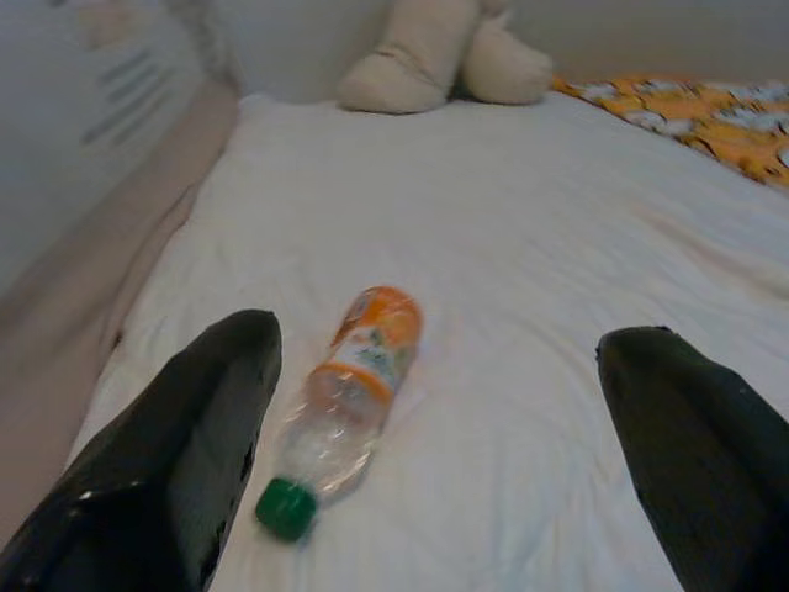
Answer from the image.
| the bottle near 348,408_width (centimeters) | 5.8 |
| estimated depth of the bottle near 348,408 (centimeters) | 31.1 |
